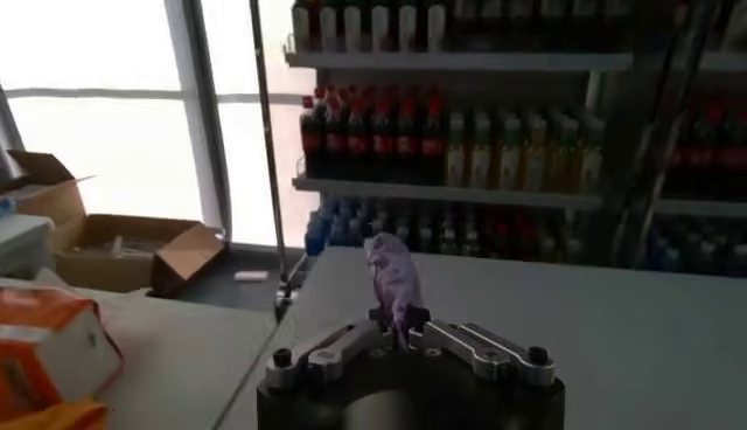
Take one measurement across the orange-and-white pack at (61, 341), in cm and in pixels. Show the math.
Actual span ≈ 10.7 cm
Edges: (61, 289), (61, 401)
Apparent span = 401 - 289 = 112 px
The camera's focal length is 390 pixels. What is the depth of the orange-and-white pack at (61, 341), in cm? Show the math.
Distance from the camera = focal length · actual span / apparent span = 390 · 10.7 / 112 = 37.3 cm
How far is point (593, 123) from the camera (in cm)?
101.2
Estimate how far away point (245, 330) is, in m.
0.474
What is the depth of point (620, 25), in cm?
93.1
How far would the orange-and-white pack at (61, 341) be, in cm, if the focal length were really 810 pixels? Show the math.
Distance from the camera = focal length · actual span / apparent span = 810 · 10.7 / 112 = 77.4 cm
